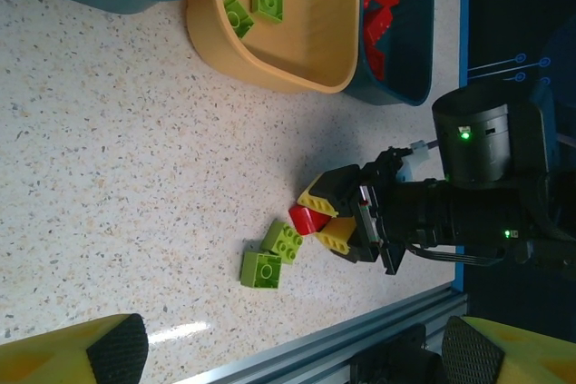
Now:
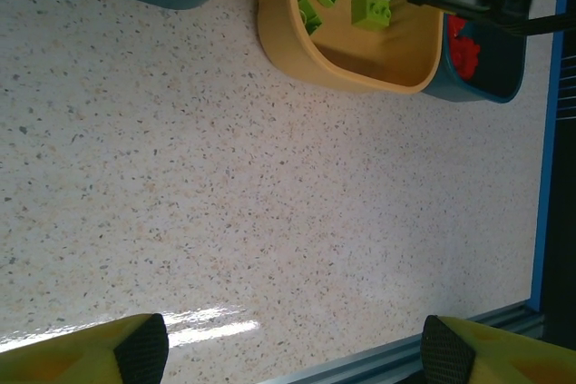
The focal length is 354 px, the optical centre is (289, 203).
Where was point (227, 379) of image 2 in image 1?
[182, 367]
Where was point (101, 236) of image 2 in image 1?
[50, 231]
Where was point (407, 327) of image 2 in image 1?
[349, 310]
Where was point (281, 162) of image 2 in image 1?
[226, 159]
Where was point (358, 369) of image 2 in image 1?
[307, 351]
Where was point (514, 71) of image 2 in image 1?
[427, 78]
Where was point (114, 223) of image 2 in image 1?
[64, 218]
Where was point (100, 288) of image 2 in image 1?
[50, 282]
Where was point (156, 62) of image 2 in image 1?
[101, 63]
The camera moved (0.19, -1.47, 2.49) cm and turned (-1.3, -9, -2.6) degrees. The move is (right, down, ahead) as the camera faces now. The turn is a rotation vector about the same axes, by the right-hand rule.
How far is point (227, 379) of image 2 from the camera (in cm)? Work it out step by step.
Same point in image 1: (182, 367)
Lens distortion: small
Without the rotation = (182, 367) rotated by (1.3, 9, 2.6) degrees = (234, 348)
Parallax in y = 348 - 379 = -31 px
Pixels from centre = 348 - 203 = 145 px
Depth = (focal length * move down - pixels from centre * move ahead) / parallax = (354 * (-1.47) - 145 * 2.49) / (-31) = (-520.38 - 361.05) / (-31) = -881.43 / (-31) = 28.4 cm
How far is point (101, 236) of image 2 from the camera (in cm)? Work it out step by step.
Same point in image 1: (50, 231)
Lens distortion: small
Without the rotation = (50, 231) rotated by (1.3, 9, 2.6) degrees = (123, 212)
Parallax in y = 212 - 236 = -24 px
Pixels from centre = 212 - 203 = 9 px
Depth = (focal length * move down - pixels from centre * move ahead) / parallax = (354 * (-1.47) - 9 * 2.49) / (-24) = (-520.38 - 22.41) / (-24) = -542.79 / (-24) = 22.6 cm
